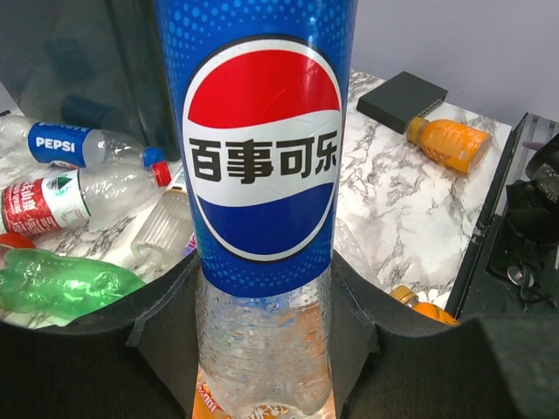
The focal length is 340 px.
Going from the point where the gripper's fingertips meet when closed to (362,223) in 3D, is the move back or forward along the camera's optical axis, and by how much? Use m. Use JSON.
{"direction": "forward", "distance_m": 0.309}

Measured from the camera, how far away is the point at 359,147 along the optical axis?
1.843 ft

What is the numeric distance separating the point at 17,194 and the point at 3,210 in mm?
22

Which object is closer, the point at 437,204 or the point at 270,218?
the point at 270,218

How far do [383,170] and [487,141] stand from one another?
156mm

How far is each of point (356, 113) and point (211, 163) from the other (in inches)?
23.09

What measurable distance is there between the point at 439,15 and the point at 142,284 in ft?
2.16

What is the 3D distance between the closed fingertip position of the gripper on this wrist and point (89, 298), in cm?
24.5

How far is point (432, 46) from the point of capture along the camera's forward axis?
0.65 meters

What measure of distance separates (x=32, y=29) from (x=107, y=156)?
157 millimetres

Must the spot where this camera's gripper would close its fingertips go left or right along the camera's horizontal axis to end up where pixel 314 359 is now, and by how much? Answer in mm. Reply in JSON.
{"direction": "right", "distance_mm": 19}

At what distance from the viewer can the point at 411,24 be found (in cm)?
64.4

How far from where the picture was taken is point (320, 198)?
9.5 centimetres

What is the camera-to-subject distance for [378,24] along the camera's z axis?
67.7 centimetres

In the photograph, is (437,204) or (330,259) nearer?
(330,259)

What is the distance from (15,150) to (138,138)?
0.618 feet

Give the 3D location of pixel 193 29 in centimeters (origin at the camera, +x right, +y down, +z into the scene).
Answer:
(-1.9, -3.9, 7.3)

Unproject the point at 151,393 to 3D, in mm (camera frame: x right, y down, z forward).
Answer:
(-32, 43, 82)

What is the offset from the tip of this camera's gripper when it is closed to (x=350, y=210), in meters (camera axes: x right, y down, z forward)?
(0.101, -0.023, 0.322)

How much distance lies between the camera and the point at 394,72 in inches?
28.23

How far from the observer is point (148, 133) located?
0.46 m

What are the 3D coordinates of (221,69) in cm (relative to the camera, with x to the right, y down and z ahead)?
(-1.3, -3.1, 7.4)

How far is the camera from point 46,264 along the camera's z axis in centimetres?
31.9

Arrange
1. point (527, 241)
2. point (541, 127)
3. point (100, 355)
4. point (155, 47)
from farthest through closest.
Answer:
point (541, 127), point (527, 241), point (155, 47), point (100, 355)

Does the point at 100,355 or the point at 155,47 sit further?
the point at 155,47

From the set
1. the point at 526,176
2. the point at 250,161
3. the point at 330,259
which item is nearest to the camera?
the point at 250,161

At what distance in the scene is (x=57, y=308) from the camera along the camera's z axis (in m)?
0.31
